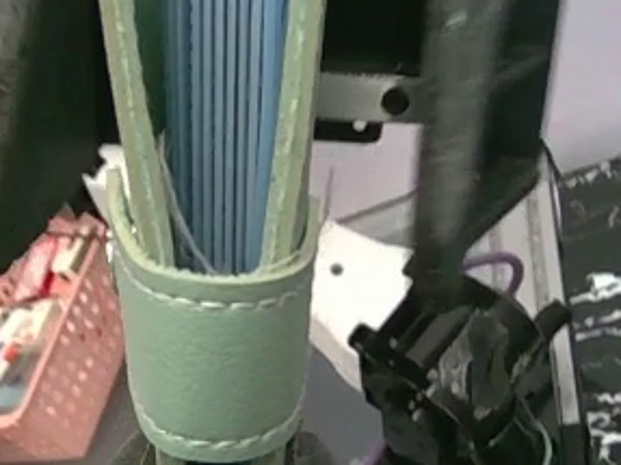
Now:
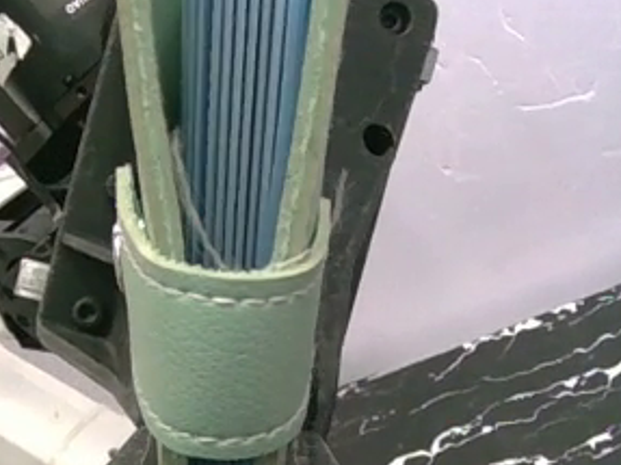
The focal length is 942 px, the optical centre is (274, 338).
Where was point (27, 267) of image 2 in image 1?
hidden
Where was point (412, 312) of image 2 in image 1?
out of view
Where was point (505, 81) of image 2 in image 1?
out of view
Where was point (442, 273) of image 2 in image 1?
out of view
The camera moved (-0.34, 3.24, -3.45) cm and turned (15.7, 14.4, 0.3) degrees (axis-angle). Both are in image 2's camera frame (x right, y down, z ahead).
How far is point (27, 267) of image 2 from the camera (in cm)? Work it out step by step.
Same point in image 1: hidden, so can't triangulate
Depth by eye ≈ 34.1 cm
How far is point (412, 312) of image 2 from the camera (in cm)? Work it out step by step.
Same point in image 1: out of view, so can't triangulate
Depth by eye ≈ 79.4 cm
